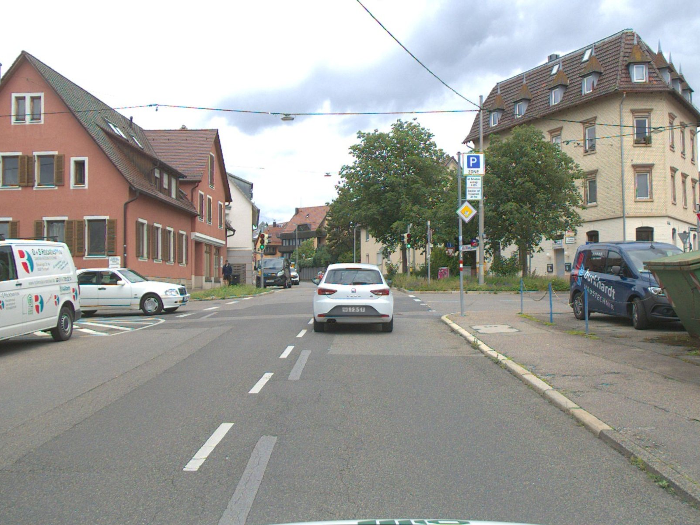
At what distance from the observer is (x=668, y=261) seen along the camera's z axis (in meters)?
11.7

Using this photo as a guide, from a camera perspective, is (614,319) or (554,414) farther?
(614,319)

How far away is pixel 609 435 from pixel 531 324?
9.88 metres

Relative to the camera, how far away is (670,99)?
44517mm

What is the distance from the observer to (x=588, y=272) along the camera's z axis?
54.3 ft

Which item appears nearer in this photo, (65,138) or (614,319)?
(614,319)

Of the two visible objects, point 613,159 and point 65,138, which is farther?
point 613,159

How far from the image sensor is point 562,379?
876 centimetres

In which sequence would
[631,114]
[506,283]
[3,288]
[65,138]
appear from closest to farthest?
[3,288] < [65,138] < [506,283] < [631,114]

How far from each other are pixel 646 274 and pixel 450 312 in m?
7.70

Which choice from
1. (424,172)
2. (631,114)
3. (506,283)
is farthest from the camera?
(424,172)

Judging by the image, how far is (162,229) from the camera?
35.2 m

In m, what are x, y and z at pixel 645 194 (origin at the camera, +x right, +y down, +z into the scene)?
(18.21, -3.98, 42.84)

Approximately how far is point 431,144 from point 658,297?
34.8 meters

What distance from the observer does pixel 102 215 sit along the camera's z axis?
31016mm

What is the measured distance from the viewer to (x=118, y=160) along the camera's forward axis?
31.7m

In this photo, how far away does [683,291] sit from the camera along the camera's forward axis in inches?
467

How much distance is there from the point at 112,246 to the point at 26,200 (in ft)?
13.5

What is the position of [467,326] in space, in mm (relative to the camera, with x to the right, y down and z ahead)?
(2686, 1388, 16131)

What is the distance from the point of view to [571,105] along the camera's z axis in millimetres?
45968

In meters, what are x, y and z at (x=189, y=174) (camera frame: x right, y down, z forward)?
(-9.18, -4.79, 40.73)

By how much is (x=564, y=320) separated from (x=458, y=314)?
3681mm

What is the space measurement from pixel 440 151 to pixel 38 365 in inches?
1605
